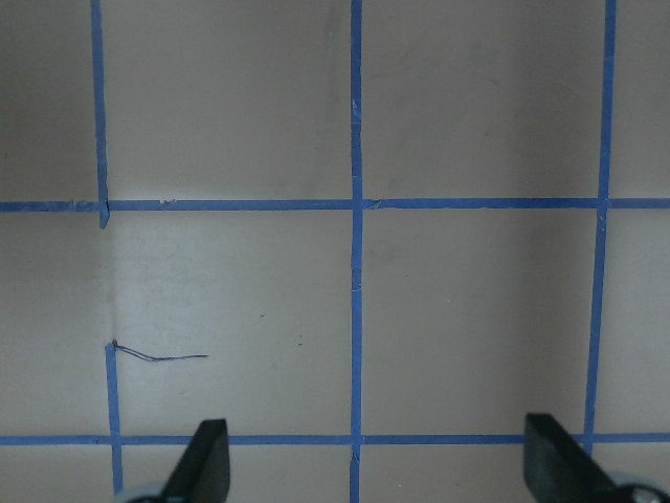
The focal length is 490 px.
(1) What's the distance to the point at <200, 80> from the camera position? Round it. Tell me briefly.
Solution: Seen from the camera, the point at <200, 80> lies at a depth of 0.46 m.
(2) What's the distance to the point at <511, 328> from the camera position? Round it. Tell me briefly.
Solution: Seen from the camera, the point at <511, 328> lies at a depth of 0.49 m.
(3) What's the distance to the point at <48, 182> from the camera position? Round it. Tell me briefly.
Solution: Seen from the camera, the point at <48, 182> lies at a depth of 0.47 m.
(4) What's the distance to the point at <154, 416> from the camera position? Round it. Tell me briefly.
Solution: Seen from the camera, the point at <154, 416> lies at a depth of 0.50 m.
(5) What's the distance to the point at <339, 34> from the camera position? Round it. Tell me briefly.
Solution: Seen from the camera, the point at <339, 34> lies at a depth of 0.46 m.
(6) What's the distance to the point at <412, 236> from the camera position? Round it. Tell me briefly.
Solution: Seen from the camera, the point at <412, 236> lies at a depth of 0.48 m.
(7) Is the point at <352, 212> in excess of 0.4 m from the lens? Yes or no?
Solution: Yes.
